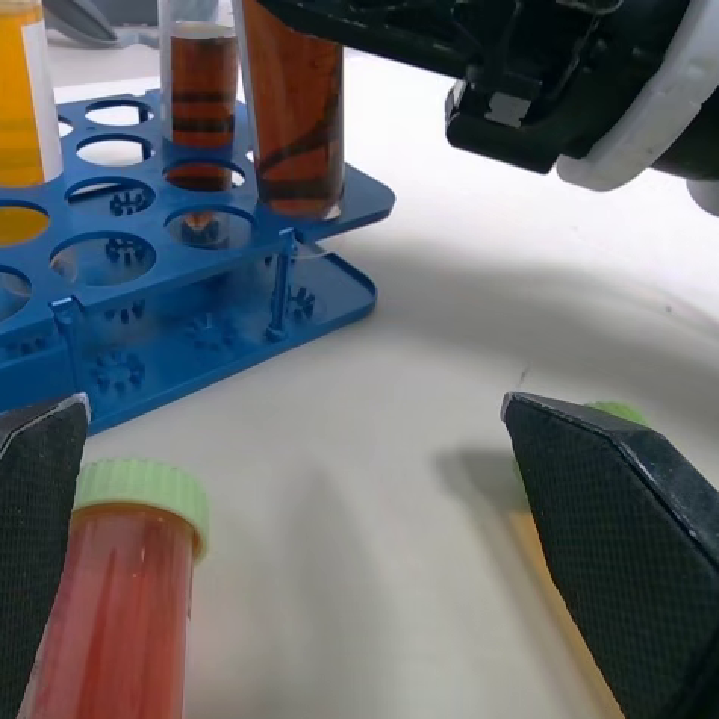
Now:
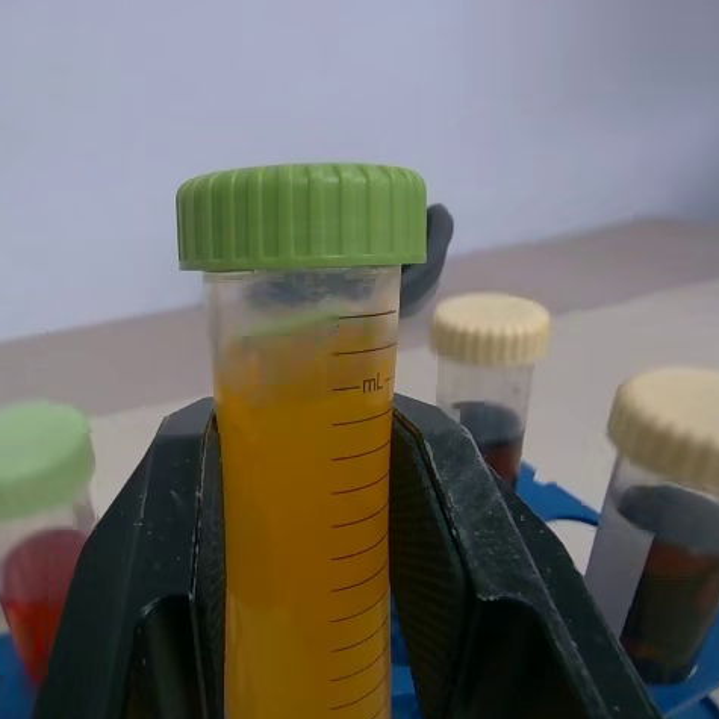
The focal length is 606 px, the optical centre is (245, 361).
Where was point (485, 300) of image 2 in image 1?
out of view
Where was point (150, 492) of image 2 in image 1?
on the gripper
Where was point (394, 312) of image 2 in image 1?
moved
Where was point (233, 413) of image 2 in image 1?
moved
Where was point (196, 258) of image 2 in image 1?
moved
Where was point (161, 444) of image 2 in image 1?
on the gripper
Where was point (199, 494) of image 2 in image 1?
on the gripper
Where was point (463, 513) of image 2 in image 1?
on the gripper
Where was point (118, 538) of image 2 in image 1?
on the gripper
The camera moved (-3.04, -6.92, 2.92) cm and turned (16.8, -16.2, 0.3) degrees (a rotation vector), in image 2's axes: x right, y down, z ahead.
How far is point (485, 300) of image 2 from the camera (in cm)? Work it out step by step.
Same point in image 1: out of view, so can't triangulate
Estimated depth ≈ 19.2 cm
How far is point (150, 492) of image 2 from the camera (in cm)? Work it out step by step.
Same point in image 1: it moves with the camera, so can't triangulate
Estimated depth ≈ 6.9 cm
